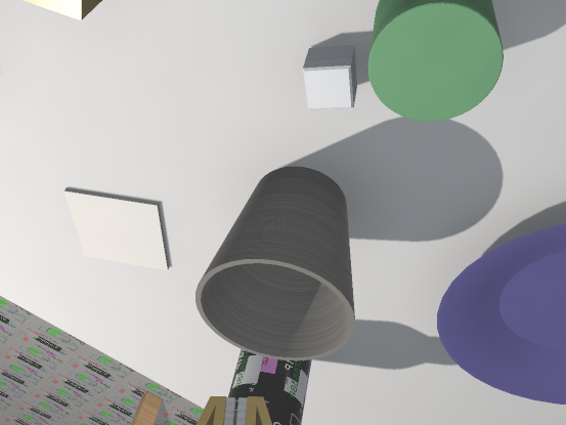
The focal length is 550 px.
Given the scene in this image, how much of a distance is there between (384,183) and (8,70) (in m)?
0.230

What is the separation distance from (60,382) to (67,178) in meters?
1.951

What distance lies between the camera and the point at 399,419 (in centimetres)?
50.5

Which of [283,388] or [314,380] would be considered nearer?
[283,388]

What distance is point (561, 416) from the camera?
453mm

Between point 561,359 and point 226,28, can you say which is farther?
point 561,359

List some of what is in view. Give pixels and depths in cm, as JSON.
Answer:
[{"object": "cube", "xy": [331, 77], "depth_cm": 25.7}, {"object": "cylinder", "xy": [435, 44], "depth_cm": 21.5}, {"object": "cup", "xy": [277, 297], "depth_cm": 33.2}, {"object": "plate", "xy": [528, 315], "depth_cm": 37.2}, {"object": "tile", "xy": [119, 228], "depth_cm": 38.9}]

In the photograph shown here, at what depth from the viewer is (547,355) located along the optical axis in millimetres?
393

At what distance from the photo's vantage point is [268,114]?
0.999 ft

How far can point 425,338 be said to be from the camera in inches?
16.37

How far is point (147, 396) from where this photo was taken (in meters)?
1.959

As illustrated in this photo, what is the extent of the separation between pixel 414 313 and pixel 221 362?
7.45 inches

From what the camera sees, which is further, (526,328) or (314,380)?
(314,380)

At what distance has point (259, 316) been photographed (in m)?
0.322

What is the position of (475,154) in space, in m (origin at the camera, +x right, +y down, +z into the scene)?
(0.104, -0.032, 0.298)

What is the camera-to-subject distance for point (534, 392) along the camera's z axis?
0.402 metres

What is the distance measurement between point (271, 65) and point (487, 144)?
0.122 meters

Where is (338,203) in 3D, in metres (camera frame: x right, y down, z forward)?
(0.032, -0.005, 0.315)
